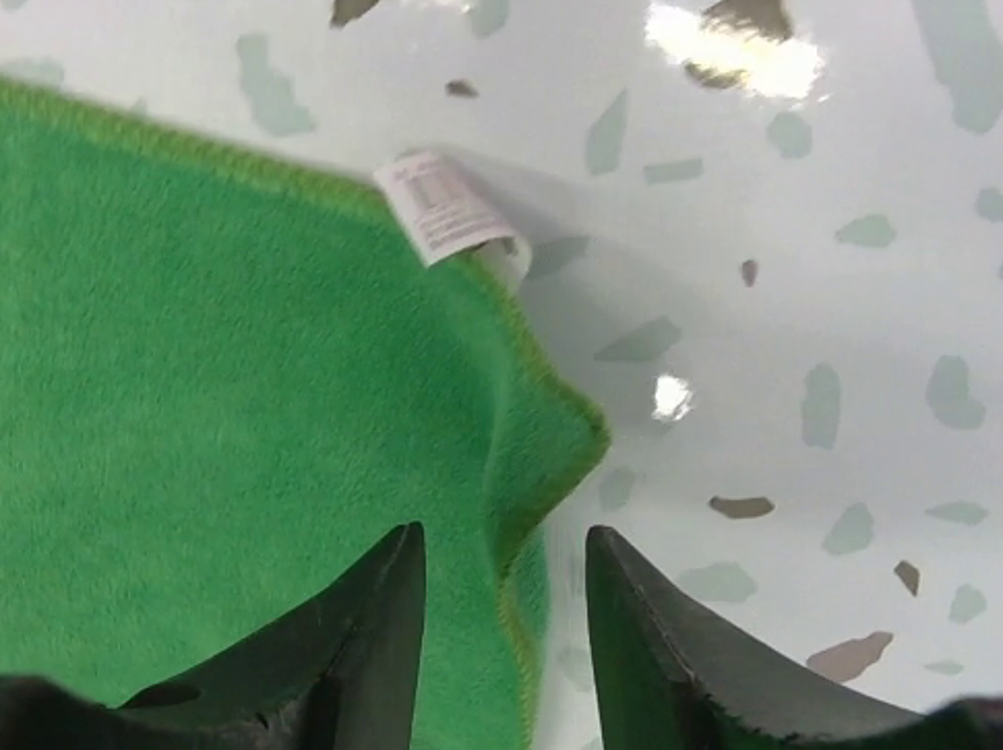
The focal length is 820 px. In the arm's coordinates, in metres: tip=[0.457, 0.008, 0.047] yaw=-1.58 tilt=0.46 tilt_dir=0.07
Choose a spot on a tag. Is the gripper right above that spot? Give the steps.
Tag: pixel (445, 220)
Going straight down, the gripper lands at: (508, 485)
Gap right in the picture: about -0.012 m
Gap up in the picture: about 0.055 m
Picture right, in the arm's axes = (cos(yaw), sin(yaw)) = (cos(-1.58), sin(-1.58)) = (-0.009, -1.000)
Picture up, in the arm's axes = (-sin(yaw), cos(yaw)) = (1.000, -0.009)
Move = gap right * picture right + gap up * picture up = -0.012 * (-0.009, -1.000) + 0.055 * (1.000, -0.009) = (0.055, 0.012) m
New position = tip + move = (0.457, 0.008) + (0.055, 0.012) = (0.512, 0.020) m
Length of the move = sqrt(0.055^2 + 0.012^2) = 0.056 m
Lined up (within 0.02 m)? 0.056 >= 0.02, so no
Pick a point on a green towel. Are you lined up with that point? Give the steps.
Green towel: pixel (156, 368)
Going straight down, the gripper lands at: (508, 485)
Gap right in the picture: about -0.076 m
Gap up in the picture: about 0.022 m
Picture right, in the arm's axes = (cos(yaw), sin(yaw)) = (cos(-1.58), sin(-1.58)) = (-0.009, -1.000)
Picture up, in the arm's axes = (-sin(yaw), cos(yaw)) = (1.000, -0.009)
Move = gap right * picture right + gap up * picture up = -0.076 * (-0.009, -1.000) + 0.022 * (1.000, -0.009) = (0.023, 0.076) m
New position = tip + move = (0.457, 0.008) + (0.023, 0.076) = (0.480, 0.084) m
Length of the move = sqrt(0.023^2 + 0.076^2) = 0.079 m
Lined up (within 0.02 m)? 0.079 >= 0.02, so no
